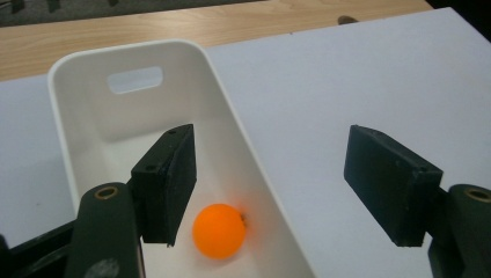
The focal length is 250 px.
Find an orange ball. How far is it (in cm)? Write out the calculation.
Pixel: (219, 229)
Edge pixels: (192, 231), (246, 231)
Apparent size = 246 - 192 = 54 px
Real size ≈ 4.1 cm
Distance = focal length * real size / apparent size = 250 * 4.1 / 54 = 19.0 cm
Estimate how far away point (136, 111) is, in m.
0.218
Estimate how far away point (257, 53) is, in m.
0.338
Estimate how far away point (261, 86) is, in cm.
31.2
